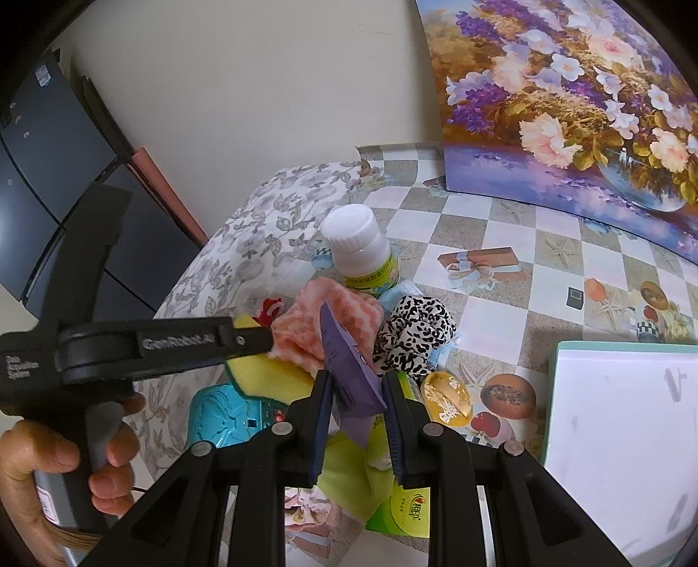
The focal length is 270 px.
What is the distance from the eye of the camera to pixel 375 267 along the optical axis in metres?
0.25

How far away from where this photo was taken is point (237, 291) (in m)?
0.40

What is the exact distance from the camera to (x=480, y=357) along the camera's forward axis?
226mm

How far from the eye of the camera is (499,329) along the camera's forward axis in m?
0.23

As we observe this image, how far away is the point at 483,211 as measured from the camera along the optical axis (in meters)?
0.32

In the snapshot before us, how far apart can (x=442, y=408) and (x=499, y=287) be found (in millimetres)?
149

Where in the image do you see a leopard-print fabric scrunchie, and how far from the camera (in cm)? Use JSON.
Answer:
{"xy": [415, 336], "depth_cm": 21.8}

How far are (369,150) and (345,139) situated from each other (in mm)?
113

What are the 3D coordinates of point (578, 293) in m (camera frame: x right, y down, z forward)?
(0.242, -0.015, 0.213)

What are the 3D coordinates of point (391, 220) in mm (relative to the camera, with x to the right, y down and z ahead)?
(55, -125, 367)

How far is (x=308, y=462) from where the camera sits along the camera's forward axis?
0.07 metres

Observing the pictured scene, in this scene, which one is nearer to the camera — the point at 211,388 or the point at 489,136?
the point at 211,388

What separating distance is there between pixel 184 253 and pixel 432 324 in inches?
57.27

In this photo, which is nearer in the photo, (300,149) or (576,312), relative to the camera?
(576,312)

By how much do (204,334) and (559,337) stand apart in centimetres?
28.2

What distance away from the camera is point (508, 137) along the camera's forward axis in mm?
255

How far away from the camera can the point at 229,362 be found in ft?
0.55

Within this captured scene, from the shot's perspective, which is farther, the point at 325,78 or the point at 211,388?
the point at 325,78
